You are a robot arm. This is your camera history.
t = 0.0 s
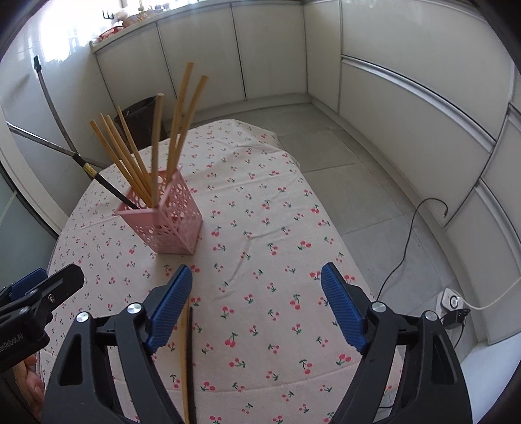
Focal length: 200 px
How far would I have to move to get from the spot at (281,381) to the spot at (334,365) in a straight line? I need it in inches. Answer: About 2.3 in apart.
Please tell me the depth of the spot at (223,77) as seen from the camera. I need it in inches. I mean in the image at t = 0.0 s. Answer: It's roughly 37.3 in from the lens.
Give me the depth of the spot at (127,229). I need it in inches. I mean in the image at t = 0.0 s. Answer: Looks like 12.4 in.
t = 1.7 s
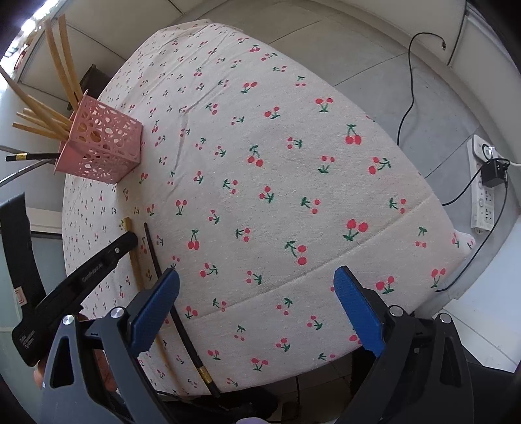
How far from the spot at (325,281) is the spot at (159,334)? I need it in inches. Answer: Somewhere around 7.4 in.
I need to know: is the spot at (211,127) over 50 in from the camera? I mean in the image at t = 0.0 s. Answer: Nope.
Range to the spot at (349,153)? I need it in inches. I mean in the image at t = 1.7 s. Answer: The spot at (349,153) sits about 4.9 in away.
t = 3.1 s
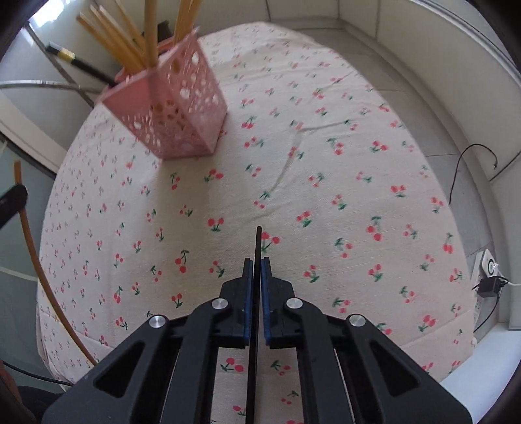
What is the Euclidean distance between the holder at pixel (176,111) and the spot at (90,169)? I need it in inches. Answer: The distance is about 9.1 in.
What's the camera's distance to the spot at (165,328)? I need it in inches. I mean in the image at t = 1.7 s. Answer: Looks like 6.8 in.
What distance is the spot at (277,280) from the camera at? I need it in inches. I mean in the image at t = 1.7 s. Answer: Somewhere near 5.4 in.
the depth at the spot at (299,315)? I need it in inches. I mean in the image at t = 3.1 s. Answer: 2.8 in from the camera.
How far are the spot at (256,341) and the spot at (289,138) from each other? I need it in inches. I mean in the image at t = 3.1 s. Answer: Just about 6.5 in.
